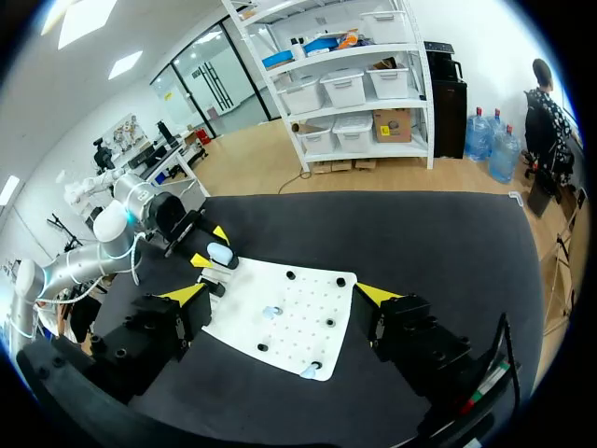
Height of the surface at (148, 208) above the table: 17.0 cm.
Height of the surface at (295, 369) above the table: 0.0 cm.
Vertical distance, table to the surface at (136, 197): 19.5 cm.
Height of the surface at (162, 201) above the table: 16.6 cm.
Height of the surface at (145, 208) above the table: 17.1 cm.
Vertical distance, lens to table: 27.1 cm.
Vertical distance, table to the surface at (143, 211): 17.0 cm.
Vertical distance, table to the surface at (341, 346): 0.0 cm.
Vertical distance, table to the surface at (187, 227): 8.5 cm.
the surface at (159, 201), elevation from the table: 16.9 cm.
